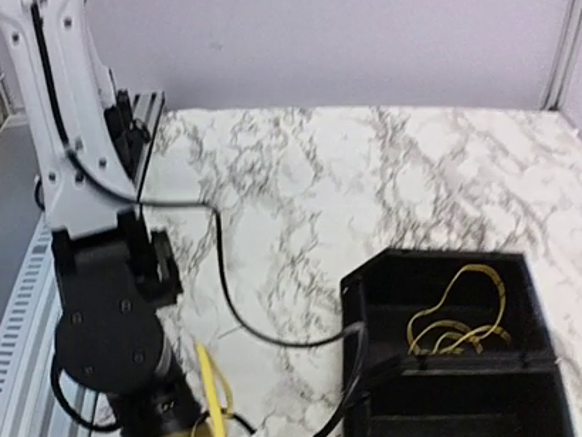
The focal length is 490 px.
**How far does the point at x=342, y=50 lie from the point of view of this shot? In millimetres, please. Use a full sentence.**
The camera sees the point at x=342, y=50 at a depth of 784 millimetres.

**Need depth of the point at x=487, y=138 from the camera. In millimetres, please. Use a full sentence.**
The point at x=487, y=138 sits 725 millimetres from the camera.

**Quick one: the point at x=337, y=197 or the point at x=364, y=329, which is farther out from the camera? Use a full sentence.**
Comparing the point at x=364, y=329 with the point at x=337, y=197, the object at greater depth is the point at x=337, y=197.

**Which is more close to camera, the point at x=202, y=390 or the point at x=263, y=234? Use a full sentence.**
Looking at the point at x=202, y=390 and the point at x=263, y=234, the camera sits closer to the point at x=202, y=390.

